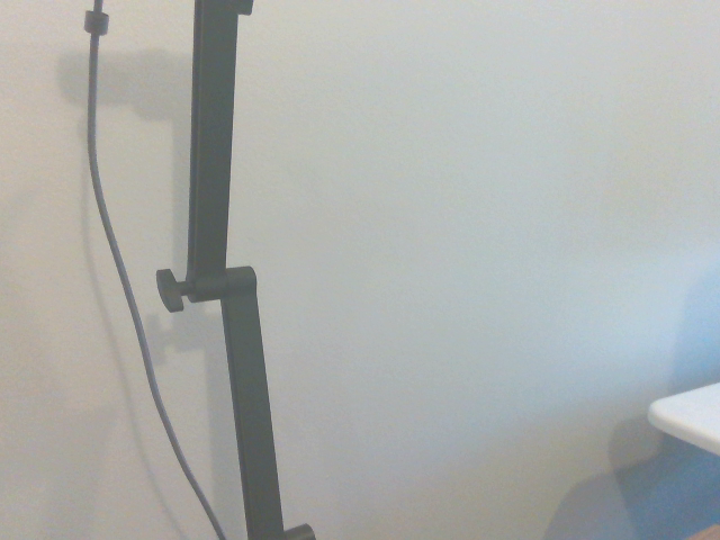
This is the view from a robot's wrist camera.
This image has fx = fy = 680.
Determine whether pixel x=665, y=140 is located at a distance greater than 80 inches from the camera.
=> No
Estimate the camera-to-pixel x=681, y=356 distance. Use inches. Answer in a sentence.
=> The distance from the camera to pixel x=681, y=356 is 42.4 inches.
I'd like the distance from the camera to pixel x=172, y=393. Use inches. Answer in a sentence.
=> The distance between the lens and pixel x=172, y=393 is 26.1 inches.
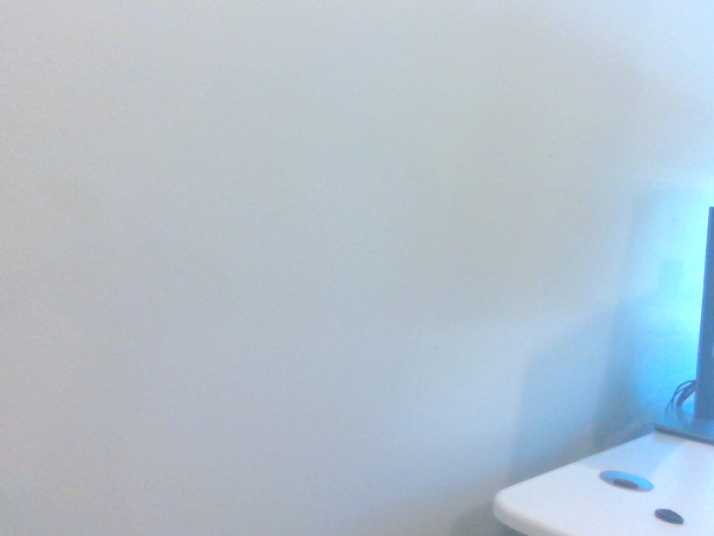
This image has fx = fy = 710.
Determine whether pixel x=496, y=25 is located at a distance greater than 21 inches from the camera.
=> Yes
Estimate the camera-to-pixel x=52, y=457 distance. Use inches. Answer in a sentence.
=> The distance from the camera to pixel x=52, y=457 is 21.2 inches.
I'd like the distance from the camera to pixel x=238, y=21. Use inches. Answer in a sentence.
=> The distance between the lens and pixel x=238, y=21 is 23.3 inches.
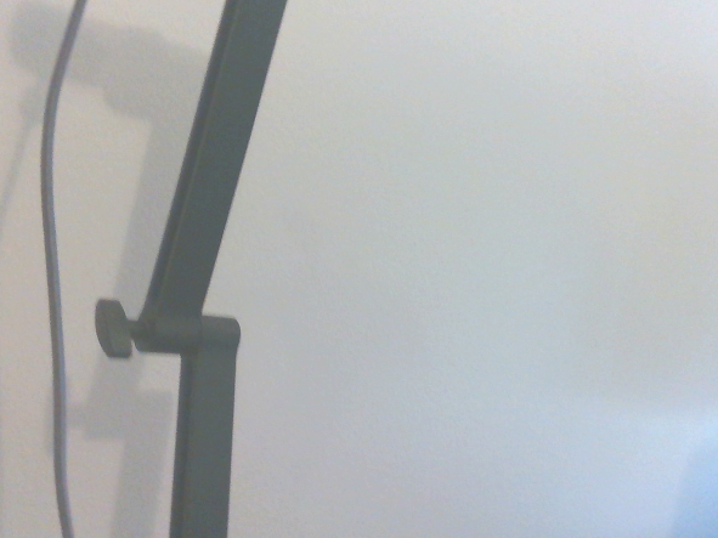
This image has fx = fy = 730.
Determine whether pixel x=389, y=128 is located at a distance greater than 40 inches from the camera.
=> No
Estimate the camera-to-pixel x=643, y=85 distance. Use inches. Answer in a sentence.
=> The distance from the camera to pixel x=643, y=85 is 31.6 inches.
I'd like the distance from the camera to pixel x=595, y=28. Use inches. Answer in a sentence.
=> The distance between the lens and pixel x=595, y=28 is 29.2 inches.
